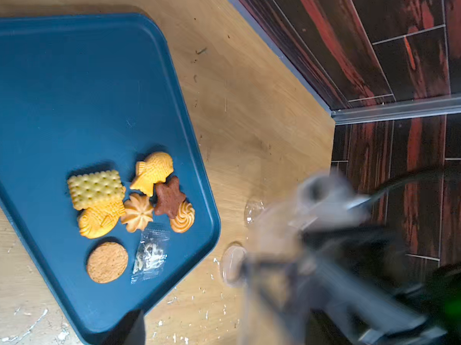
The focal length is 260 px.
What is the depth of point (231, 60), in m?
0.440
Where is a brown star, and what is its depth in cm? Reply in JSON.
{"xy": [171, 197], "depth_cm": 33.0}
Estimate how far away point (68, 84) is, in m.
0.257
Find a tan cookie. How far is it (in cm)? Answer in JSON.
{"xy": [108, 258], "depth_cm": 28.2}
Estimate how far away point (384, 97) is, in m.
0.693
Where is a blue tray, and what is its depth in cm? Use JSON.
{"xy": [59, 96], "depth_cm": 25.1}
